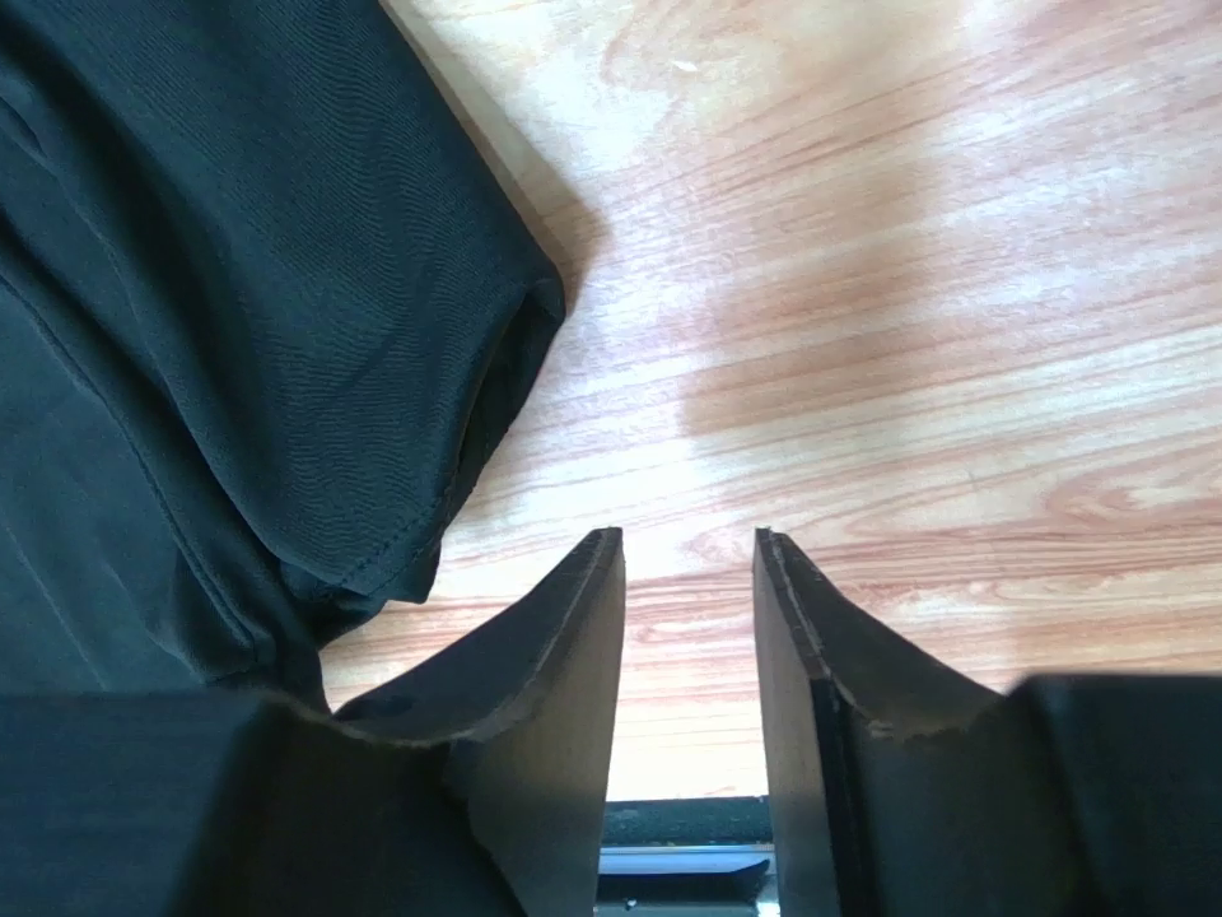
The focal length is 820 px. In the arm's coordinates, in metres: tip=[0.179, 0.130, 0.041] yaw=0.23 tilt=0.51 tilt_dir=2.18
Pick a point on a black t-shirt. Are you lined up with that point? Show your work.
Black t-shirt: at (225, 294)
Going straight down, the gripper lands at: (716, 477)
Error right in the picture ≈ -0.106 m
Error up in the picture ≈ 0.037 m
Picture right, in the arm's axes = (cos(yaw), sin(yaw)) = (cos(0.23), sin(0.23)) = (0.974, 0.228)
Picture up, in the arm's axes = (-sin(yaw), cos(yaw)) = (-0.228, 0.974)
Move = error right * picture right + error up * picture up = -0.106 * (0.974, 0.228) + 0.037 * (-0.228, 0.974) = (-0.112, 0.012) m
Goal = tip + move = (0.179, 0.130) + (-0.112, 0.012) = (0.067, 0.142) m
Distance to move = sqrt((-0.112)^2 + 0.012^2) = 0.113 m
Lined up (within 0.02 m)? 0.113 >= 0.02, so no
